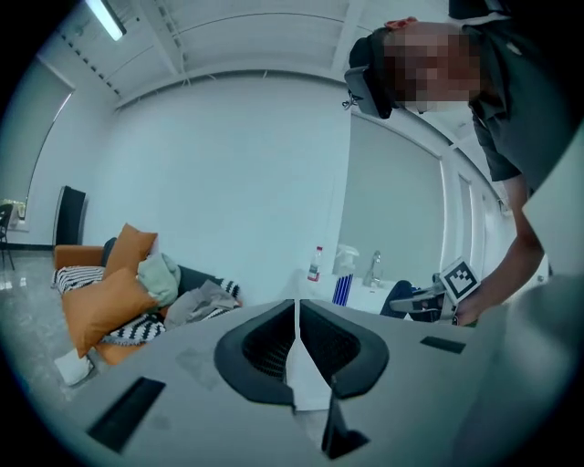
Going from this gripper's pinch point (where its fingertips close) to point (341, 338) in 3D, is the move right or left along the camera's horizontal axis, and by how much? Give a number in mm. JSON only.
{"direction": "right", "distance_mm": 18}

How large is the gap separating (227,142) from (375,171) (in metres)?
1.377

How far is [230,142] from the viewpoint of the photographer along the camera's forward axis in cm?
96.1

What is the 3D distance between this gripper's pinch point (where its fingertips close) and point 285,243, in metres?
0.818

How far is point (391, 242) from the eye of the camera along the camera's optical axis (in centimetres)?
115.2

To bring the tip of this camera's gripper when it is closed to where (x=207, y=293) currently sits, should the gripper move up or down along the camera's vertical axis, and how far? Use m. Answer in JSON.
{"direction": "down", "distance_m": 0.316}

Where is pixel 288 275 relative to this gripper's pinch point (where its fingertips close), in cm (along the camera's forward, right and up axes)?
(80.1, -4.0, -23.7)

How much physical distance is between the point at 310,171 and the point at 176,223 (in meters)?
1.109

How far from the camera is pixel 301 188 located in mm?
959

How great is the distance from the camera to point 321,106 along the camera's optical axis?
3.369 feet

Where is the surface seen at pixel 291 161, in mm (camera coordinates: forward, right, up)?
(971, -15, 535)

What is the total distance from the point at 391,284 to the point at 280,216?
984 millimetres

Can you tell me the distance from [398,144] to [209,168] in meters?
1.988

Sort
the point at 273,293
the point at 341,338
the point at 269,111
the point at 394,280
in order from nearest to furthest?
the point at 341,338, the point at 273,293, the point at 269,111, the point at 394,280

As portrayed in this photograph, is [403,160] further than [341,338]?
Yes

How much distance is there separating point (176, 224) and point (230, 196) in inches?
19.67

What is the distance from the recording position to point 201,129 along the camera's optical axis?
959 mm

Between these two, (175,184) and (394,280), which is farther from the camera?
(394,280)

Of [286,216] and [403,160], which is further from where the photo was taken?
[403,160]

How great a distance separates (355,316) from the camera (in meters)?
0.076

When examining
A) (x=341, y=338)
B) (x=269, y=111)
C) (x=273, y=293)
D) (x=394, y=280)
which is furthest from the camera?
(x=394, y=280)

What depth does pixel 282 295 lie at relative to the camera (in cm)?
89.9

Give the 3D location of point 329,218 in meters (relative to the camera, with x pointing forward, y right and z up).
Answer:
(0.954, 0.256, 0.103)

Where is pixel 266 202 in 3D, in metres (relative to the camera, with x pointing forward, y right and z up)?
(0.939, -0.185, 0.210)

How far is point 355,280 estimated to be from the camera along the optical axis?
35.75 inches

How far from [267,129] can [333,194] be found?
76.6 centimetres

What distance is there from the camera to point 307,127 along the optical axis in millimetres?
1001
